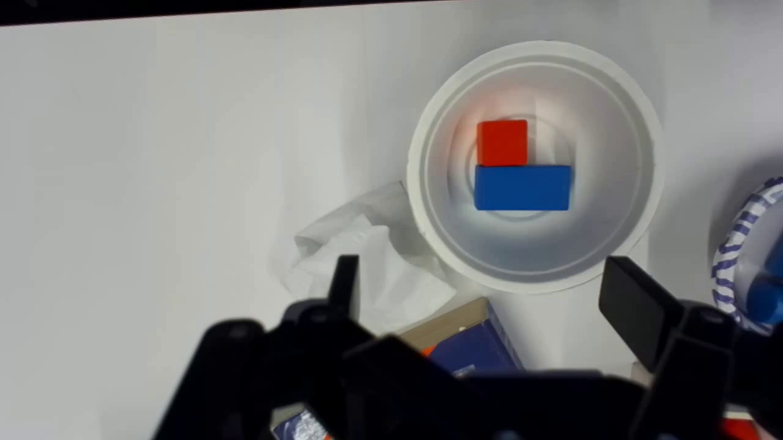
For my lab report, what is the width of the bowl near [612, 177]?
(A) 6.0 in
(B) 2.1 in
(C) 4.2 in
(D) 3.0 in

(A) 6.0 in

